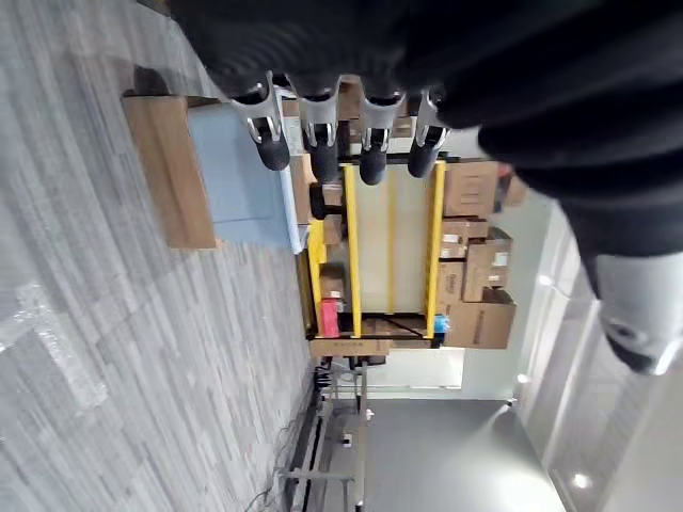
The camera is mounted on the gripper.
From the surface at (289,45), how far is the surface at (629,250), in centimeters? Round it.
14 cm
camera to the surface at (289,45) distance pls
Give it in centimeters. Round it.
6 cm
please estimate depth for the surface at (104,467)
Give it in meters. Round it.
0.82 m
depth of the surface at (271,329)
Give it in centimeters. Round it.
218 cm
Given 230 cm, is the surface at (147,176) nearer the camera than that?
yes
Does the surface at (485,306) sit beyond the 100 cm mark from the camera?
yes
